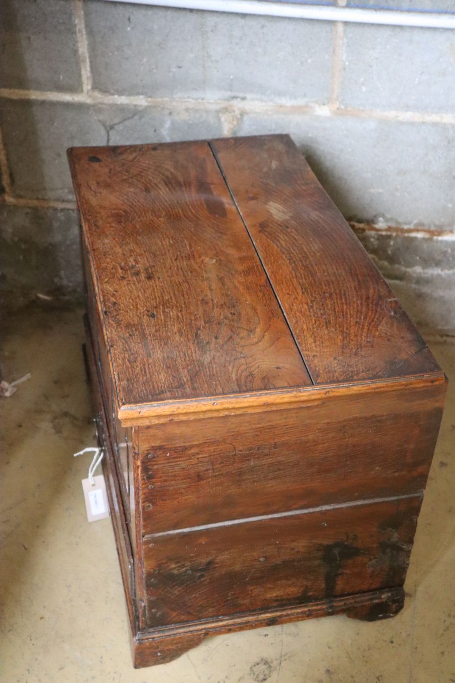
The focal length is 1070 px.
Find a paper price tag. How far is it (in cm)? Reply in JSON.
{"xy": [95, 498], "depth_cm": 160.4}
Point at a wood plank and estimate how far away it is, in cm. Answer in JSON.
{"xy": [288, 458], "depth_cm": 126.3}
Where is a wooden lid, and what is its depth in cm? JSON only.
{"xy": [232, 274], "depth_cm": 135.2}
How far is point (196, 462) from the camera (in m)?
1.232
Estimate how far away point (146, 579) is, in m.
1.310
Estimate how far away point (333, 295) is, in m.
1.329
